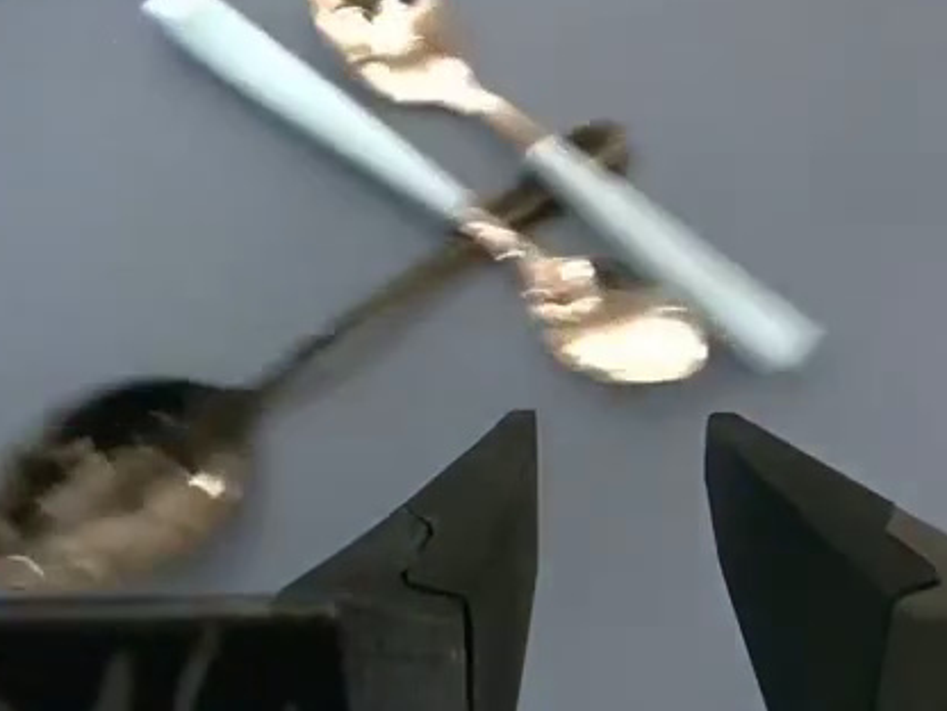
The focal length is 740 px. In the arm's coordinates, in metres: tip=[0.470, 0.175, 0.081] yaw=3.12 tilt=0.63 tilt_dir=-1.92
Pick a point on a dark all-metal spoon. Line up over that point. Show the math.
Dark all-metal spoon: pixel (124, 470)
Going straight down, the gripper lands at: (526, 464)
Offset right in the picture ~ -0.088 m
Offset up in the picture ~ -0.003 m
Picture right, in the arm's axes = (cos(yaw), sin(yaw)) = (cos(3.12), sin(3.12)) = (-1.000, 0.022)
Picture up, in the arm's axes = (-sin(yaw), cos(yaw)) = (-0.022, -1.000)
Move = offset right * picture right + offset up * picture up = -0.088 * (-1.000, 0.022) + (-0.003) * (-0.022, -1.000) = (0.088, 0.001) m
Target = tip + move = (0.470, 0.175) + (0.088, 0.001) = (0.558, 0.176) m
Distance to move = sqrt(0.088**2 + 0.001**2) = 0.088 m
Already lined up (within 0.02 m)? 0.088 >= 0.02, so no
